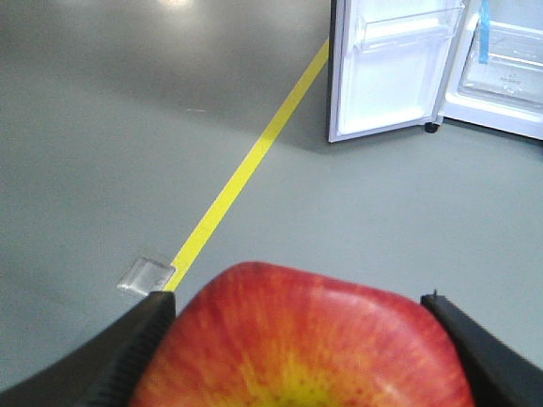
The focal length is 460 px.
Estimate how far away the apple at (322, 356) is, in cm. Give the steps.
Actual size ≈ 5.9 cm
Opposite edges: (154, 356), (457, 356)
Size in the image = 457 - 154 = 303 px
Distance = focal length * actual size / size in the image = 460 * 5.9 / 303 = 9.0 cm
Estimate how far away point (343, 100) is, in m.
1.41
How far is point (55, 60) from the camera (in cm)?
198.6
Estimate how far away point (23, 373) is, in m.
1.13
